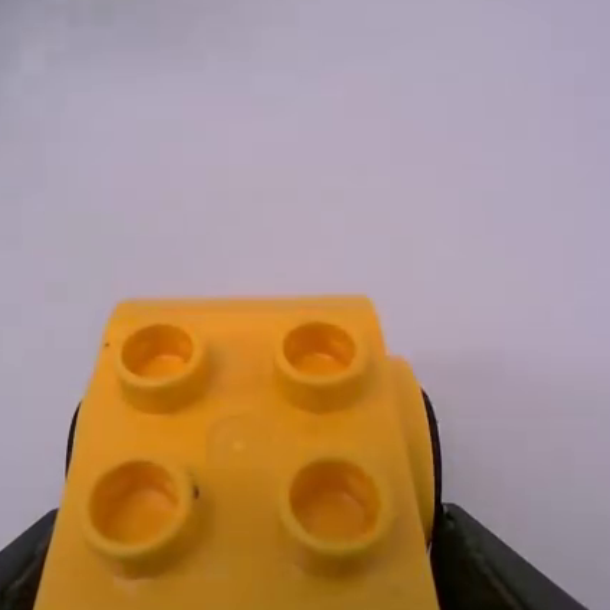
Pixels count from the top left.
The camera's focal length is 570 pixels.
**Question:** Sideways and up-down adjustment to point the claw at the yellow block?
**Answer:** About 0.2 cm left and 2.5 cm up.

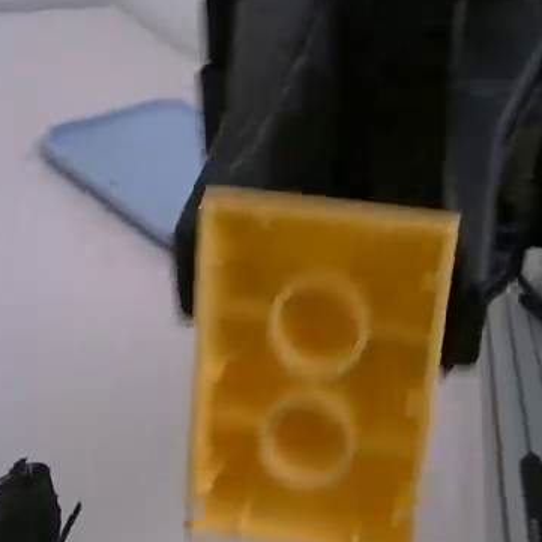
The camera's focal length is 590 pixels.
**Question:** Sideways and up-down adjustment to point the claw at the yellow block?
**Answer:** About 0.2 cm left and 4.1 cm up.

